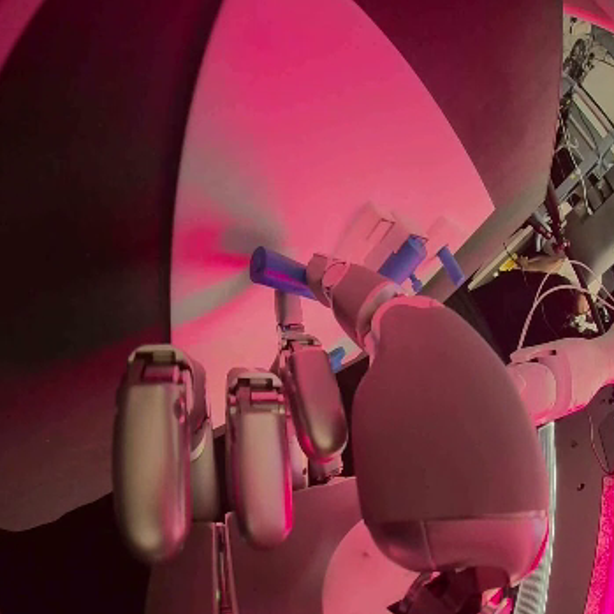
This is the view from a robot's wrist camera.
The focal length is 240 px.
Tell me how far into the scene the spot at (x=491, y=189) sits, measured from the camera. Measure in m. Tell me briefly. I'd estimate 0.219 m.
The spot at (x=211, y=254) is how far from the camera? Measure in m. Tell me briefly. I'd estimate 0.112 m.
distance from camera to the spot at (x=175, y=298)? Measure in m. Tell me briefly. Roughly 0.117 m from the viewpoint.
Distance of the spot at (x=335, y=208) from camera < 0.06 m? No.
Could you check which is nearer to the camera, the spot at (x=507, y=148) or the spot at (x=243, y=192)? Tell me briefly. The spot at (x=243, y=192), by the look of it.
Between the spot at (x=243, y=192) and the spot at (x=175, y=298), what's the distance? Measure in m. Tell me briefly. Best guess: 0.058 m.
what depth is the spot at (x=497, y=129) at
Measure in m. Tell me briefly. The depth is 0.137 m.
